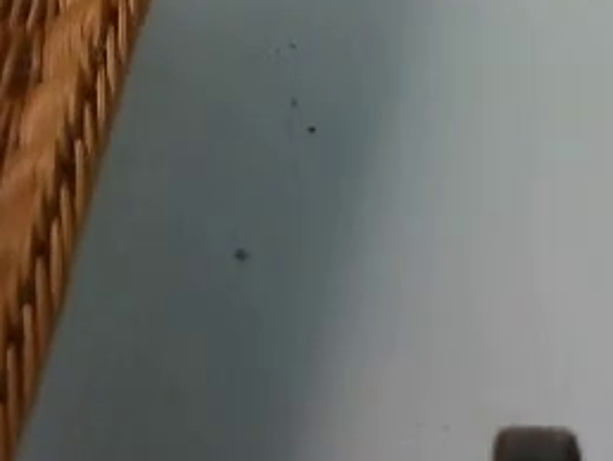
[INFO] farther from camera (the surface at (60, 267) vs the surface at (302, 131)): The surface at (302, 131).
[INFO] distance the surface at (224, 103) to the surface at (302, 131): 1 inch.
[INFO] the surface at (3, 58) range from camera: 19 inches.
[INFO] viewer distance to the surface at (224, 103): 19 inches.
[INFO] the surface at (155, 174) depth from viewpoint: 19 inches.
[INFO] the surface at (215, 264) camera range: 19 inches.
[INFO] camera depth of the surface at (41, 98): 18 inches.
